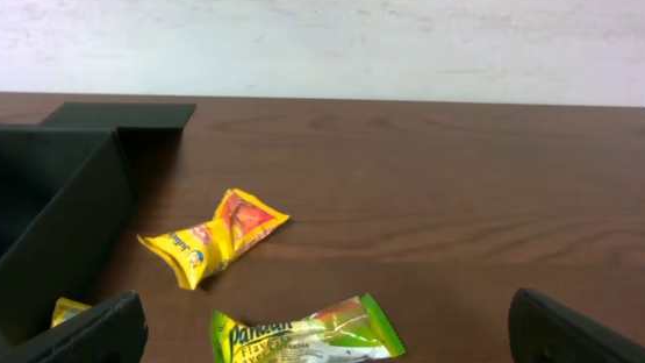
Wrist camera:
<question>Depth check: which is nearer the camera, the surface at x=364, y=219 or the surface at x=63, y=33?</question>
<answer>surface at x=364, y=219</answer>
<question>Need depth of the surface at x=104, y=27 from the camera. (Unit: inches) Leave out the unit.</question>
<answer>22.1</answer>
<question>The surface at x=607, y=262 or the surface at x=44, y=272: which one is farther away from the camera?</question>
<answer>surface at x=607, y=262</answer>
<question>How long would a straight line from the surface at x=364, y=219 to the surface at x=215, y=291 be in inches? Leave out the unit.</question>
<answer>6.1</answer>
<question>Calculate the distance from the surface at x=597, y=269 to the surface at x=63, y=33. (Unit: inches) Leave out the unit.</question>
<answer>29.3</answer>
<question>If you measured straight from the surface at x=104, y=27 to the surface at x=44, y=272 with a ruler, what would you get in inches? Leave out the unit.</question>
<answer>18.0</answer>
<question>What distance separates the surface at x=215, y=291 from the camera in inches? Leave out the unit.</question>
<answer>11.7</answer>
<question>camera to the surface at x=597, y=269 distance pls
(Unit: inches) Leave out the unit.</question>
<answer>12.8</answer>
